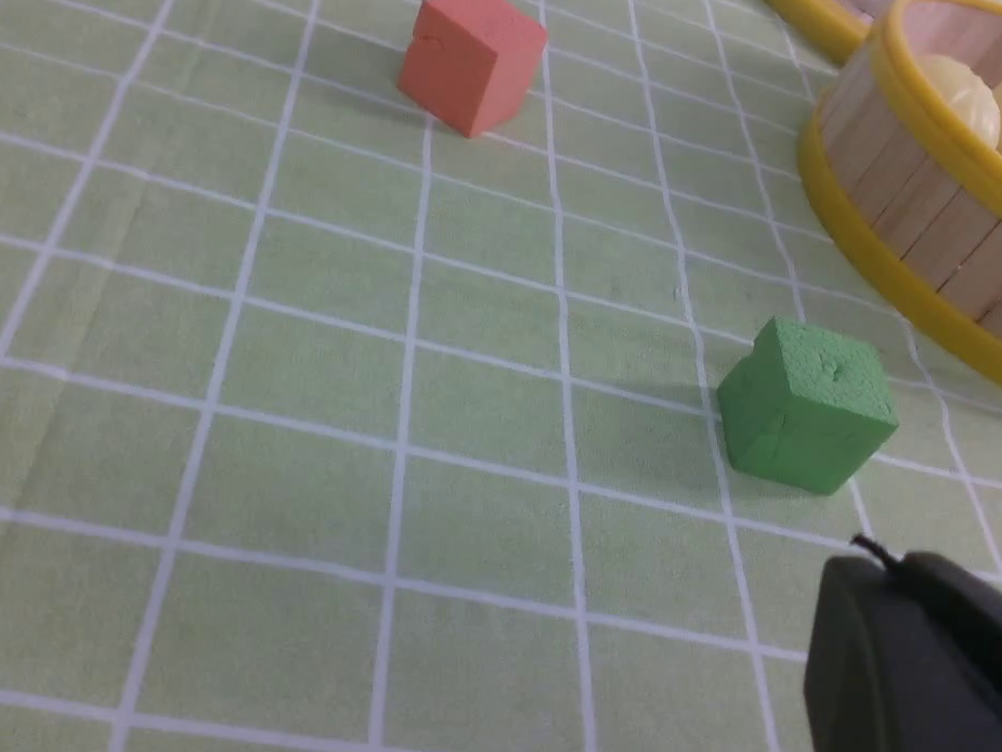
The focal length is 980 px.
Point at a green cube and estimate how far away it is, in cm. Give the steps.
Position in the image: (808, 416)
Endpoints: (721, 383), (892, 431)
Size in the image = √((892 − 721)² + (431 − 383)²) = 178 px
Actual size ≈ 5.1 cm
Distance = focal length × actual size / size in the image = 980 × 5.1 / 178 = 28.1 cm
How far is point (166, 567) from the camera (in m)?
0.20
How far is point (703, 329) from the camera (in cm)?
32.7
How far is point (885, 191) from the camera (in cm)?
37.9
